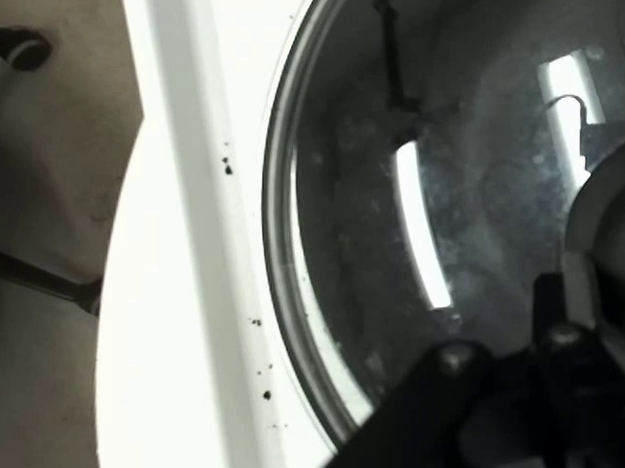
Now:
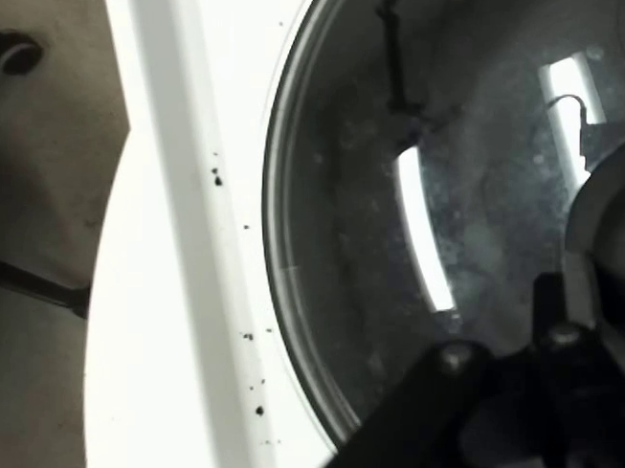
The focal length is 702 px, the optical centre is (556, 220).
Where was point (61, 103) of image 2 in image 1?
[69, 100]
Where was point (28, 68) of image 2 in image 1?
[36, 65]
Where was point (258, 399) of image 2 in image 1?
[266, 384]
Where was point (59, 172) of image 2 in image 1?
[66, 168]
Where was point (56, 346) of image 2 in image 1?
[62, 341]
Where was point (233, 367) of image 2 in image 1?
[242, 355]
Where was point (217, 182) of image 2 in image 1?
[228, 171]
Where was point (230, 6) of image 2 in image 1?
[241, 0]
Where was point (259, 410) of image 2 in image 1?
[267, 394]
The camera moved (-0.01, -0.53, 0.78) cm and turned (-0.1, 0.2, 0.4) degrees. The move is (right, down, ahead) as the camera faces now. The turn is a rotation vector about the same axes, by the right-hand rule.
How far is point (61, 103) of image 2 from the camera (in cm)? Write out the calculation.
Match in image 1: (69, 100)
Lens distortion: small
With the camera's turn undone = (69, 100) rotated by (0.1, -0.2, -0.4) degrees = (64, 102)
Disparity in x = 64 - 61 = 3 px, too small to triangulate
Estimated depth ≈ 118.8 cm
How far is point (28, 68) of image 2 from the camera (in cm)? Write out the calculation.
Match in image 1: (36, 65)
Lens distortion: small
With the camera's turn undone = (36, 65) rotated by (0.1, -0.2, -0.4) degrees = (31, 67)
Disparity in x = 31 - 28 = 3 px, too small to triangulate
Estimated depth ≈ 117.9 cm
